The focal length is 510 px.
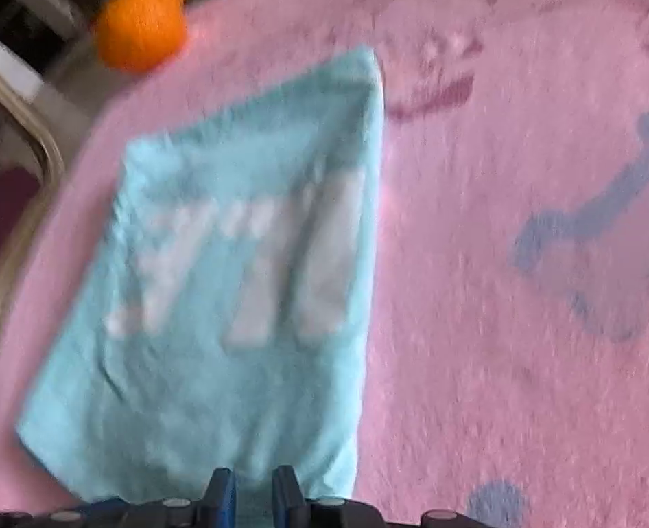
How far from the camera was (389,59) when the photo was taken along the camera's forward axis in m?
0.284

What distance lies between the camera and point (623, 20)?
0.216 meters

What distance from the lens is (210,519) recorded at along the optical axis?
3.51 inches

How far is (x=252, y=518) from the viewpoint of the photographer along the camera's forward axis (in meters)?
0.154

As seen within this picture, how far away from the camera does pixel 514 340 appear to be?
158mm

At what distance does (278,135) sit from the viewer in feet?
0.920

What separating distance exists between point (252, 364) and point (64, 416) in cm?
12.1

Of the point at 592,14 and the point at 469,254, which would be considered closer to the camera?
the point at 469,254

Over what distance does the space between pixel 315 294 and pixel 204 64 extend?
30.6 cm

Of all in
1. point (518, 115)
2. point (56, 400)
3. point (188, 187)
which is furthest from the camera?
point (188, 187)

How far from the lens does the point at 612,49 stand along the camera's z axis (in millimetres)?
209

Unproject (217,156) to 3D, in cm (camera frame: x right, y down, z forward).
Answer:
(-6.2, -6.6, 29.8)

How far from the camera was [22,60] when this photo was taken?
3277 mm

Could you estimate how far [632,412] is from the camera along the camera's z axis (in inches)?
4.97

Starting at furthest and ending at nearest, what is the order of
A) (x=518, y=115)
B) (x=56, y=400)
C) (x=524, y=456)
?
1. (x=56, y=400)
2. (x=518, y=115)
3. (x=524, y=456)

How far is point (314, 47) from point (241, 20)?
0.149 meters

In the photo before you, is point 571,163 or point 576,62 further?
point 576,62

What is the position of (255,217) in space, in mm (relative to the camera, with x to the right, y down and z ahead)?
(-33, -23, 248)

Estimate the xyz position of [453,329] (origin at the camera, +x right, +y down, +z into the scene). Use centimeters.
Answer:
(4.4, 2.1, 17.0)

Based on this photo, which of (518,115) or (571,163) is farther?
(518,115)

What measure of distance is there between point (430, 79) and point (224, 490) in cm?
22.6

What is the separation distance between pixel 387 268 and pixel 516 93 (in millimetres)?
110

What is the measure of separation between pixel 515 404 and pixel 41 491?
239mm
